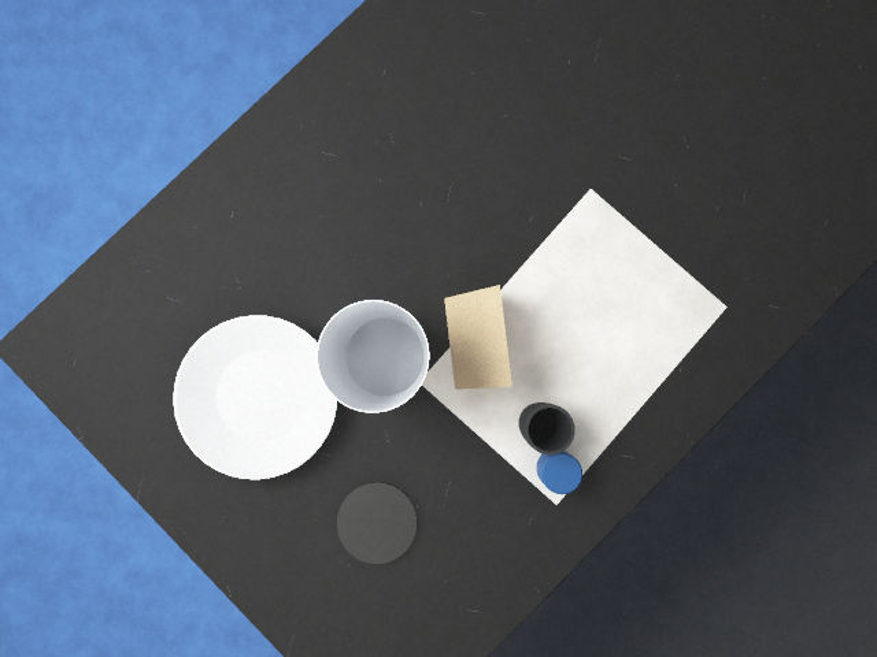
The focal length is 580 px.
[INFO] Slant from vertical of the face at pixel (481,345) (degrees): 38
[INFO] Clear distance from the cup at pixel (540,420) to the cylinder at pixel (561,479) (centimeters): 0.6
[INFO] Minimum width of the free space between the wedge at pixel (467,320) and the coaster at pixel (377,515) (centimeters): 12.7
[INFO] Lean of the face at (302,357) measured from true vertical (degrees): 61
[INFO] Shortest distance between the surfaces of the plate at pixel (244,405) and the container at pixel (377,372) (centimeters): 0.9
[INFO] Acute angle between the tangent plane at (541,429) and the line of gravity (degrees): 90
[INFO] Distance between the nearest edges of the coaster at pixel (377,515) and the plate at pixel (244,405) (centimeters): 6.2
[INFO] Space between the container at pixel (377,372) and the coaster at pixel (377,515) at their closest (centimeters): 9.4
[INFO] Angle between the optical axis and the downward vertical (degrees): 3
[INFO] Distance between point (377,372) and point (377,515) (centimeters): 15.8
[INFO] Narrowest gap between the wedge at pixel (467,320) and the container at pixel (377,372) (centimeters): 2.9
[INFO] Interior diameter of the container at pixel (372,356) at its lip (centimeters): 9.9
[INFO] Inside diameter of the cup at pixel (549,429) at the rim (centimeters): 4.4
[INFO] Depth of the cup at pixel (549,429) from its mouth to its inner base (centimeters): 5.7
